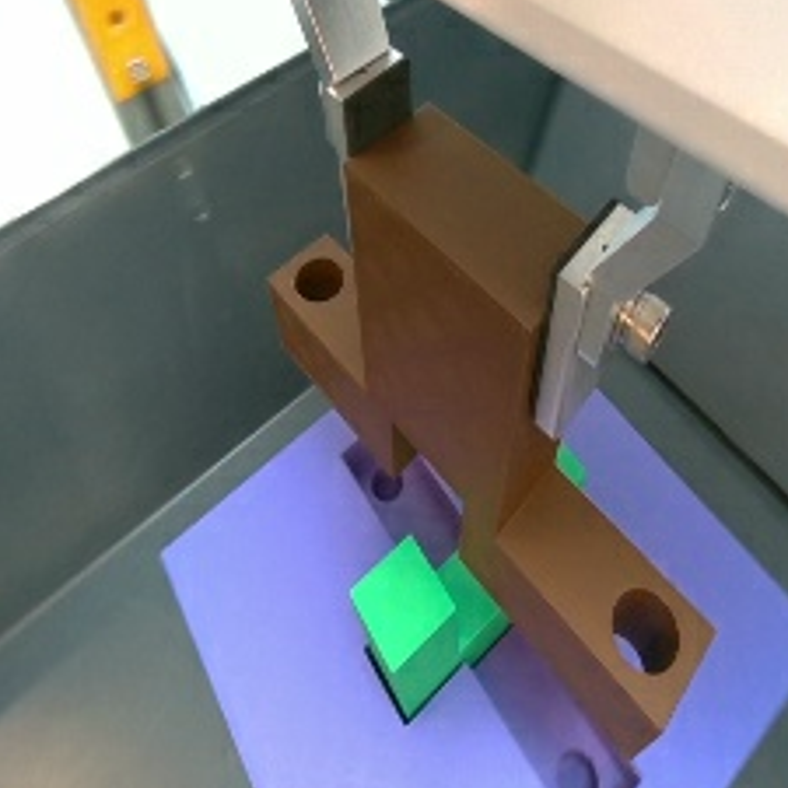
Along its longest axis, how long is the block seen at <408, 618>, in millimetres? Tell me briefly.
Taking its longest dimension, the block seen at <408, 618> measures about 53 mm.
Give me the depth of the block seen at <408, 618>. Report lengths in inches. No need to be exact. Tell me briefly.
The block seen at <408, 618> is at a depth of 8 in.
